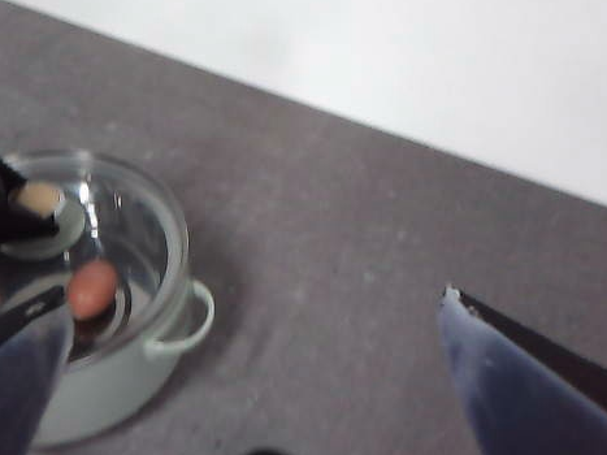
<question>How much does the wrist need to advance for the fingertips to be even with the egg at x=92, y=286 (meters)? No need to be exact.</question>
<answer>Approximately 0.32 meters.</answer>
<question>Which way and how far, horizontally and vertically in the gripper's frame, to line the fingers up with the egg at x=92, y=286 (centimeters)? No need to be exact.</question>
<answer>It's 14 centimeters to the left and 19 centimeters down in the gripper's frame.</answer>
